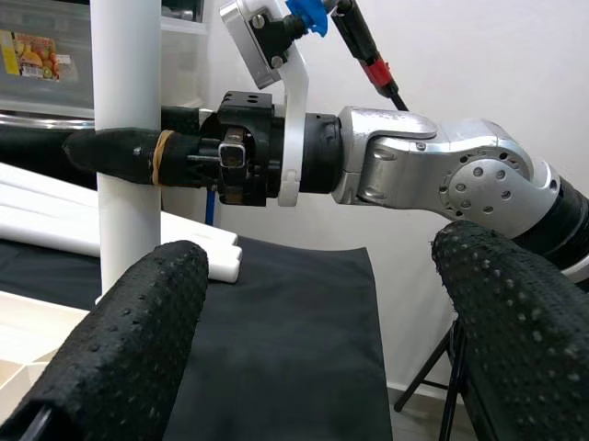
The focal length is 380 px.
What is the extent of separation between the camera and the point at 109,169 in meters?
0.201

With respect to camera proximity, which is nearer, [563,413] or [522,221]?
[563,413]

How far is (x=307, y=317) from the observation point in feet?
1.261

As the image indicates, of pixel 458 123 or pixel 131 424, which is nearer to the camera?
pixel 131 424

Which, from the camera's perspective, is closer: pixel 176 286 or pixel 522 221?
pixel 176 286

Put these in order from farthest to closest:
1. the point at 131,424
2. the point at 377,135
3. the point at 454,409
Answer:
the point at 454,409
the point at 377,135
the point at 131,424

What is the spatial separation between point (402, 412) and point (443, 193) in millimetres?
997

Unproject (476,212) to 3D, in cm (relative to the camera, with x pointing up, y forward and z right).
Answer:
(0.2, 21.3, 10.3)

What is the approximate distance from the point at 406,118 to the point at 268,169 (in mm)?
81

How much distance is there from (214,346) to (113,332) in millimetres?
284

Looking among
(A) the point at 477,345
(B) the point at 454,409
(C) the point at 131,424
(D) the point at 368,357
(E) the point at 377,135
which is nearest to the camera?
(C) the point at 131,424

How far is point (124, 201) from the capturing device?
0.218 meters

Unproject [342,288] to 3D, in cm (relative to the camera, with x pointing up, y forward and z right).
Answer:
(-8.7, 44.4, 5.6)

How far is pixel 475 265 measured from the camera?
0.083 meters

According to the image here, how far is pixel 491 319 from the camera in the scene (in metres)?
0.076

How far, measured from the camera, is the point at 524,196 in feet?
0.678

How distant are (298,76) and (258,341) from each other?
245 mm

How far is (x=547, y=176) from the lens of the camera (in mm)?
214

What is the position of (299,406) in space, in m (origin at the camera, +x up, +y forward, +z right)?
(-0.148, 0.286, 0.003)

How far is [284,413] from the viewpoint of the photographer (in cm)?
27.8

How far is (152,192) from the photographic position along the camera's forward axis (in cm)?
22.5

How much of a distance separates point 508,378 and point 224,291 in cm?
35.3

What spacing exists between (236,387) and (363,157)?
207 millimetres
